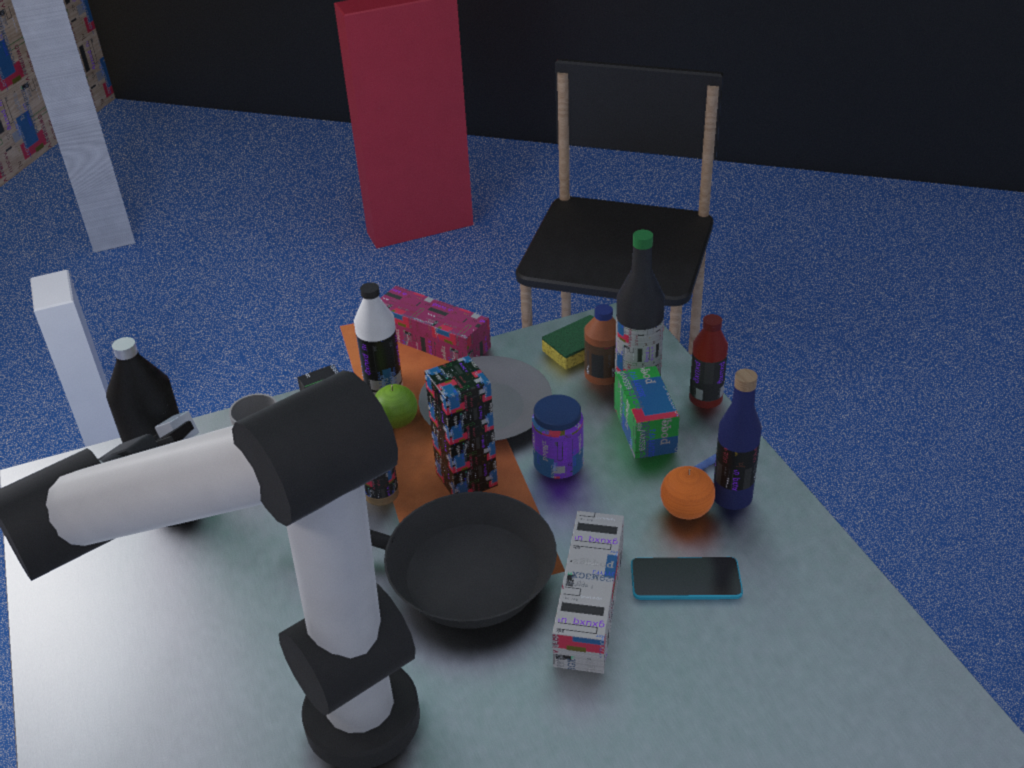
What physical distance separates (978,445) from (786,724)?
1772mm

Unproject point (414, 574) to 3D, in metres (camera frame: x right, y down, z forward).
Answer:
(-0.138, 0.269, 1.578)

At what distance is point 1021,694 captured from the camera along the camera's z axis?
2.310 meters

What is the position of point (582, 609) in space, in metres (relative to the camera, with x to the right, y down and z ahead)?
(0.090, 0.289, 1.434)

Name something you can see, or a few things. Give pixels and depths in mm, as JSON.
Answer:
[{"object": "box", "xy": [646, 412], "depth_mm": 1717}]

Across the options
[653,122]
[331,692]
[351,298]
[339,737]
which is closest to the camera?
[331,692]

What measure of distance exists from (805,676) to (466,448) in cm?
56.3

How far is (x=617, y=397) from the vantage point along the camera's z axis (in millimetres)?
1808

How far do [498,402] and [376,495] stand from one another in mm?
292

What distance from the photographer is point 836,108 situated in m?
3.877

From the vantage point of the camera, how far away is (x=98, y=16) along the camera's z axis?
4546 millimetres

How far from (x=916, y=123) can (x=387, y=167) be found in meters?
1.811

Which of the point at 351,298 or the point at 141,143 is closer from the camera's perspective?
the point at 351,298

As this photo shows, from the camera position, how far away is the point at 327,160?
4.262 meters

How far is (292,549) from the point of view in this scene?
1150 mm

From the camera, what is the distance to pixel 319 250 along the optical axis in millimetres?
3763

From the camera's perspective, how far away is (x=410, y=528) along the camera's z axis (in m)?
1.610

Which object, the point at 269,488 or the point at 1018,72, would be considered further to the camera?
the point at 1018,72
